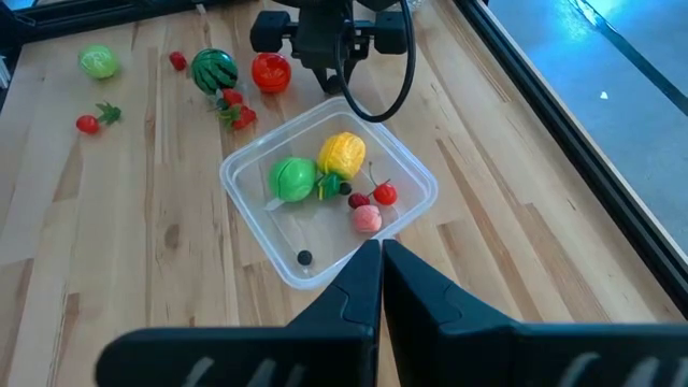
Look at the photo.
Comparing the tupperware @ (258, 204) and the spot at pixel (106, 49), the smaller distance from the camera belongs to the tupperware @ (258, 204).
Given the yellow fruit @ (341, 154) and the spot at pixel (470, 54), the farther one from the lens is the spot at pixel (470, 54).
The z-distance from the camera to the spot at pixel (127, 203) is 0.42 metres.
